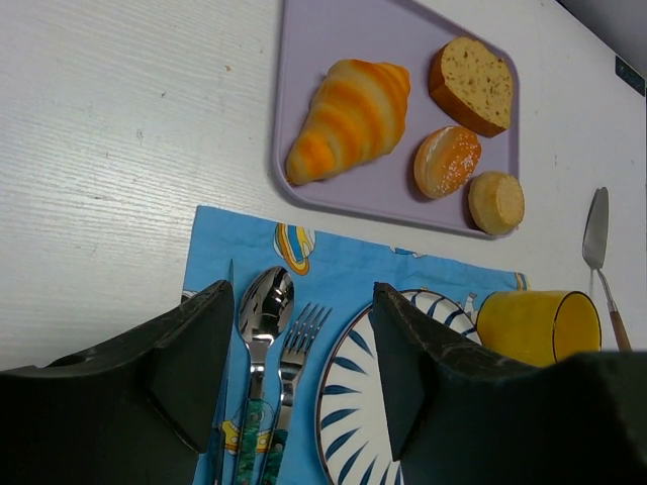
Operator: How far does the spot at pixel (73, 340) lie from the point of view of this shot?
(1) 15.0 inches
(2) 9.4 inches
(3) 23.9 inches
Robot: 2
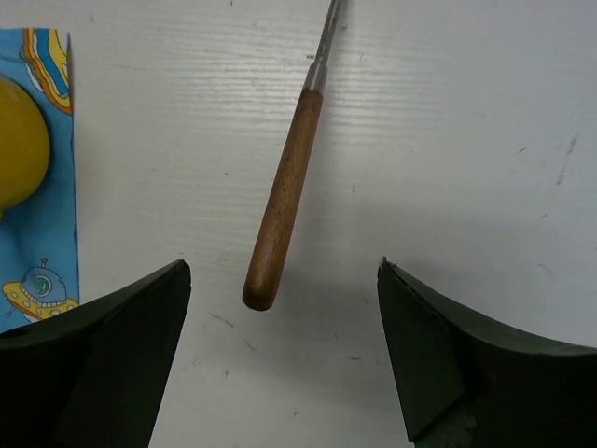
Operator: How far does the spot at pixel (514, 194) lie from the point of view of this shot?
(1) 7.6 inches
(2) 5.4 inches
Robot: 1
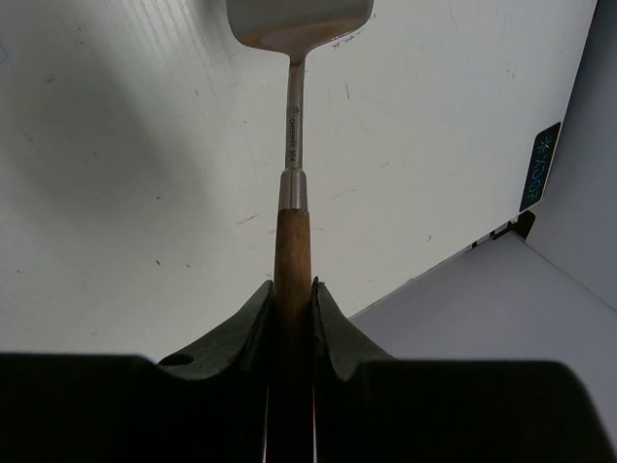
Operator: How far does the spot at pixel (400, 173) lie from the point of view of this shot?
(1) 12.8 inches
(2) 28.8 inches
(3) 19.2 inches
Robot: 1
